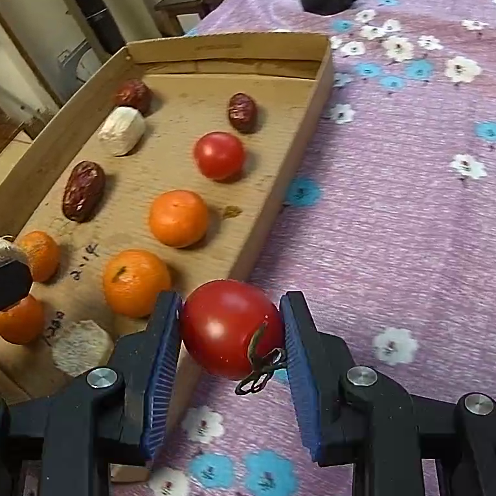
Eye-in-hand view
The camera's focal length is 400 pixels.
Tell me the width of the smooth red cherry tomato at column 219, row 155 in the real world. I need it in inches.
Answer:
1.2
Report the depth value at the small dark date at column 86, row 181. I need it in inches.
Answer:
10.3
